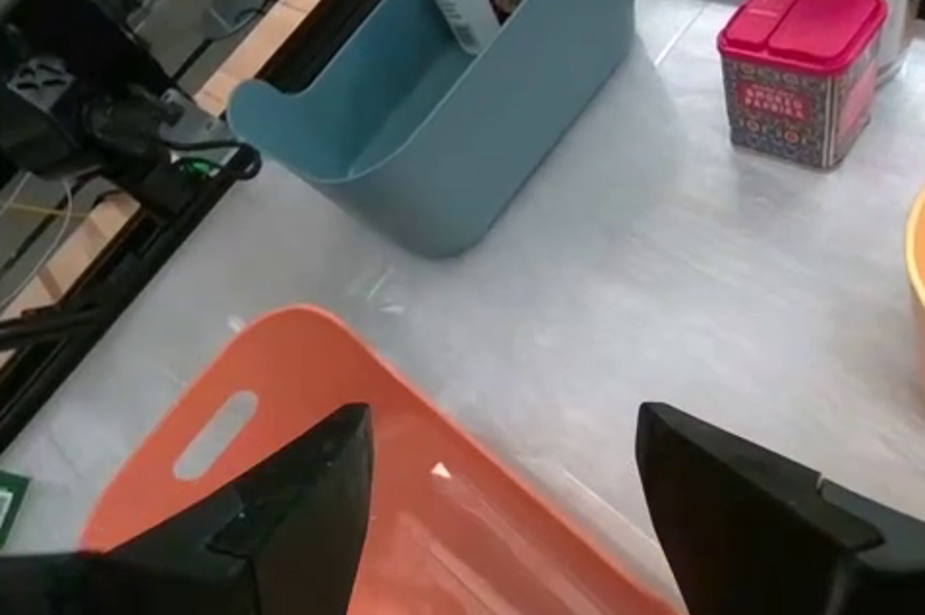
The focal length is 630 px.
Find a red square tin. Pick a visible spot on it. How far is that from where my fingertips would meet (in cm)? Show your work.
Where the fingertips would meet: pixel (515, 428), depth: about 10.9 cm
Red square tin: pixel (800, 35), depth: about 29.6 cm
Ahead = object depth - fingertip depth = 29.6 - 10.9 = 18.7 cm
Right of the fingertips: about 15.4 cm
Down from the fingertips: about -15.5 cm
Distance = sqrt(ahead^2 + right^2 + down^2) = sqrt(18.7^2 + 15.4^2 + (-15.5)^2) = 28.8 cm
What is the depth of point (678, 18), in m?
0.449
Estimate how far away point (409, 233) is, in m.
0.397
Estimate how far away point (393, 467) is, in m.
0.386
